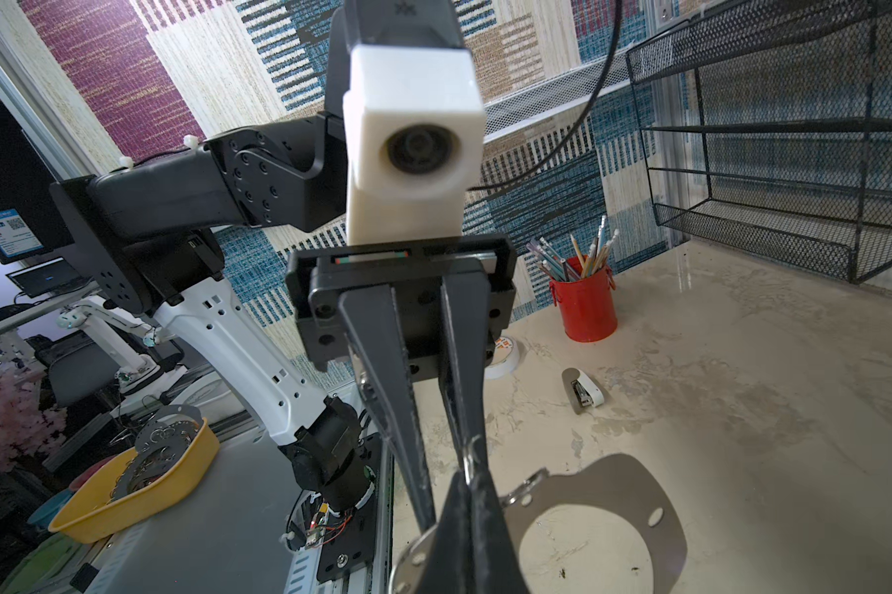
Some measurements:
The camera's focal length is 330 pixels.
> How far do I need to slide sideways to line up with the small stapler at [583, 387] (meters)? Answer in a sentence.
The lateral shift required before the jaws line up with the small stapler at [583, 387] is 0.157 m to the right.
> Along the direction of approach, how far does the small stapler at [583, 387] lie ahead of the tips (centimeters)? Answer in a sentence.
Looking down the gripper's axis, the fingertips are behind the small stapler at [583, 387] by 30.7 cm.
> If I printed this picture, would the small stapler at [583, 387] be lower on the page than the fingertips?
No.
